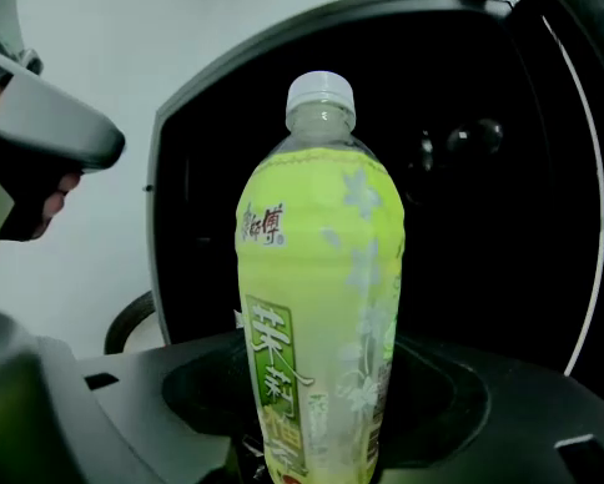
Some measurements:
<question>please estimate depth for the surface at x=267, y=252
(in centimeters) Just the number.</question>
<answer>5.5</answer>
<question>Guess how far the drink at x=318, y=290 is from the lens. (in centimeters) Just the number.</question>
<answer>4.9</answer>
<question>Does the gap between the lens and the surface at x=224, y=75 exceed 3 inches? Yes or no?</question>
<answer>Yes.</answer>
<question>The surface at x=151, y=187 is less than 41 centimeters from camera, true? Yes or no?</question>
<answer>Yes.</answer>
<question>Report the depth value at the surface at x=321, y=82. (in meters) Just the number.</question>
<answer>0.063</answer>
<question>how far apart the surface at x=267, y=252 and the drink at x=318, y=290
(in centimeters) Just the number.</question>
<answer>1.8</answer>
